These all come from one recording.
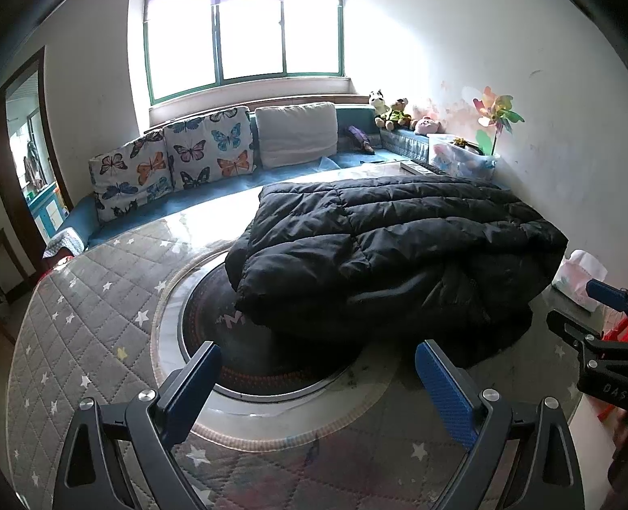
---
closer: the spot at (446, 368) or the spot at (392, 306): The spot at (446, 368)
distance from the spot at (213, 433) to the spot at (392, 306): 193 mm
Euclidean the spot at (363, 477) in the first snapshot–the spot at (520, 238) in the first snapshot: 309 mm
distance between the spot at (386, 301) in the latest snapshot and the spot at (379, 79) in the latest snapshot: 2502 mm
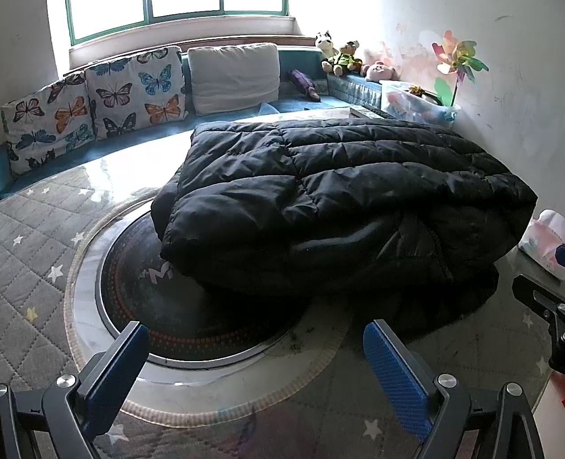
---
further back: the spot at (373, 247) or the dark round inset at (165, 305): The dark round inset at (165, 305)
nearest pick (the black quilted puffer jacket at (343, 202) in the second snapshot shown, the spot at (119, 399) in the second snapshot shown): The spot at (119, 399) in the second snapshot shown
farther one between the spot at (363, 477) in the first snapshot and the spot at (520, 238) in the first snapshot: The spot at (520, 238) in the first snapshot
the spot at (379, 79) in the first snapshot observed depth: 1895 mm
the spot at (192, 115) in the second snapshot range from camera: 1537 mm
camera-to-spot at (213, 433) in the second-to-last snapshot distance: 163 mm
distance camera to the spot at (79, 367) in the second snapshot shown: 165 mm
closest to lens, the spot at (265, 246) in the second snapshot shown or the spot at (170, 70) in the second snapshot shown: The spot at (265, 246) in the second snapshot shown
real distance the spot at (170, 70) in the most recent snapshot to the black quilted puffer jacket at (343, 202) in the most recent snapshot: 1623 mm
